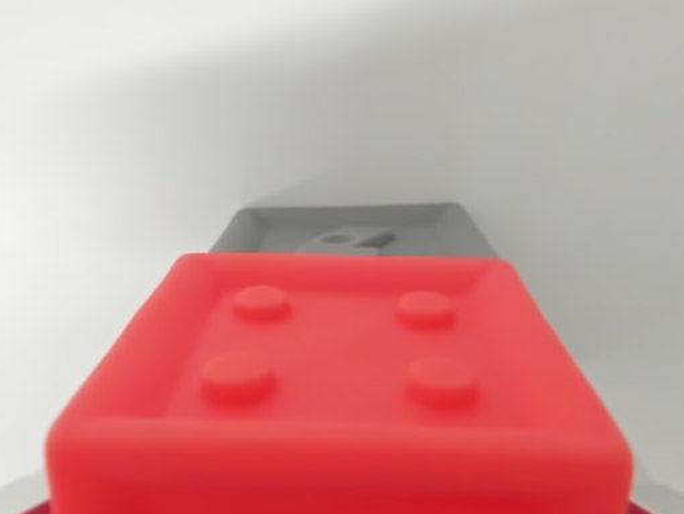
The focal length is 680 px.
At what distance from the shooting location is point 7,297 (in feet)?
0.568

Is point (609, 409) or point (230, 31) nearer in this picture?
point (230, 31)

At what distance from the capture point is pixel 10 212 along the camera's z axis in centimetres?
16.7

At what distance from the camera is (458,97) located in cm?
15.6

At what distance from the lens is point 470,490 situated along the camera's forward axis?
6.7cm

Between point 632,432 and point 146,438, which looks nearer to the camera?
point 146,438

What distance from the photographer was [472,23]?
5.98 inches

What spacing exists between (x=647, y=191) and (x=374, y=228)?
66 millimetres

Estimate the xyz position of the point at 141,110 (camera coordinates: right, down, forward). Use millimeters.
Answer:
(-46, -34, 159)

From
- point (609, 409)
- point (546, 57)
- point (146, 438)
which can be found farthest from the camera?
point (609, 409)

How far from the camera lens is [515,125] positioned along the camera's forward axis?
15.8 cm

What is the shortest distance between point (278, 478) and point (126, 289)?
0.381ft

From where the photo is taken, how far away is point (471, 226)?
0.151 m

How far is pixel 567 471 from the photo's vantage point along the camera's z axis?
0.220 ft

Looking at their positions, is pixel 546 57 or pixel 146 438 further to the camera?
pixel 546 57

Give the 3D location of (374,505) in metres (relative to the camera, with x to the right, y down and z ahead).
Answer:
(0.003, 0.025, 0.067)

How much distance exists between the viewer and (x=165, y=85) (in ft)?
0.517

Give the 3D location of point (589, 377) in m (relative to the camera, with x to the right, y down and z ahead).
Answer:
(0.064, 0.031, 0.175)

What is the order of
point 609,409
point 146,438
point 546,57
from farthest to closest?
point 609,409, point 546,57, point 146,438

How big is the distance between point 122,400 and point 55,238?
0.110 meters

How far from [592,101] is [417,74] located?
41 millimetres

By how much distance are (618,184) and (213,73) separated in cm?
9.9
